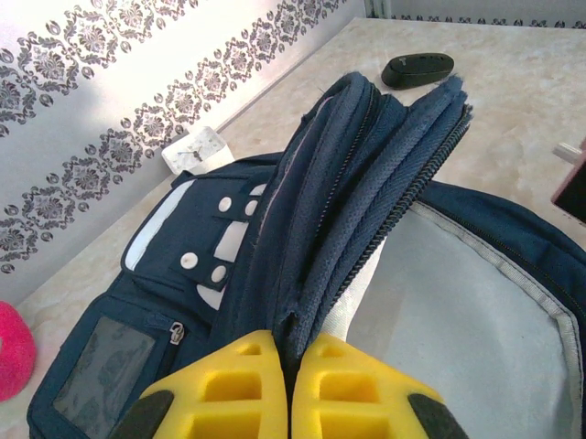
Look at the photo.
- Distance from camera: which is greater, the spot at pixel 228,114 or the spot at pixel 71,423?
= spot at pixel 228,114
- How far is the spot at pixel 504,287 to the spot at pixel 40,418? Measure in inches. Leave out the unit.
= 13.9
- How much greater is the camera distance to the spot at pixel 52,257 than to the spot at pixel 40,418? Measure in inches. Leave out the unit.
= 8.6
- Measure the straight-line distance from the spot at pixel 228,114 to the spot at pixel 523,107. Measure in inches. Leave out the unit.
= 16.6
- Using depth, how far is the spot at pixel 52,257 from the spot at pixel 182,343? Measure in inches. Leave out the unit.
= 13.4
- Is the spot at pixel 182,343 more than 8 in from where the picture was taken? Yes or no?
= yes
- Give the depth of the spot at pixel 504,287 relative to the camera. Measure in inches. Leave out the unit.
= 9.2
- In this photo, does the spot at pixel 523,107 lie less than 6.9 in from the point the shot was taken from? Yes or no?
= no
